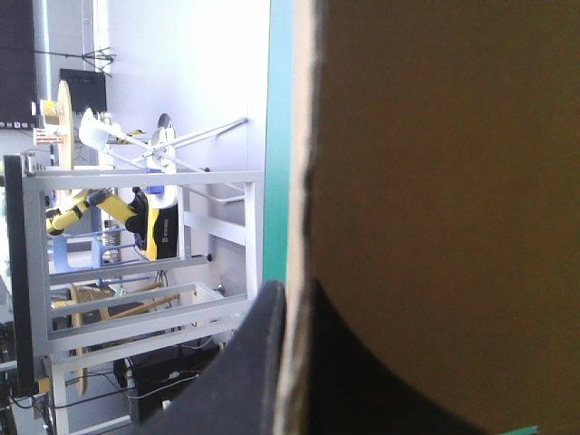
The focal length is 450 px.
Depth of the surface at column 222, row 207 from the viewer?
A) 82 cm
B) 425 cm
C) 142 cm
D) 246 cm
-> D) 246 cm
At what distance from the camera does the surface at column 162, row 207 appear?
A) 269 cm
B) 173 cm
-> A) 269 cm
How far is the surface at column 222, row 207 from the surface at column 190, row 281?
A) 70 cm
B) 35 cm
C) 270 cm
D) 137 cm
-> A) 70 cm
Please report the distance between the lens and the surface at column 14, row 223.
A) 150 cm
B) 246 cm
-> A) 150 cm
I need to know: is the surface at column 197, row 63 nearer the camera than the surface at column 252, row 16 is?
A) Yes
B) No
-> B) No
Give an estimate of the distance between the surface at column 252, row 16 and the surface at column 197, row 63.
A) 20 cm
B) 73 cm
C) 11 cm
D) 38 cm
-> B) 73 cm
From this vantage point, how far off is the surface at column 31, row 98?
A) 724 cm
B) 317 cm
C) 479 cm
D) 209 cm
-> C) 479 cm
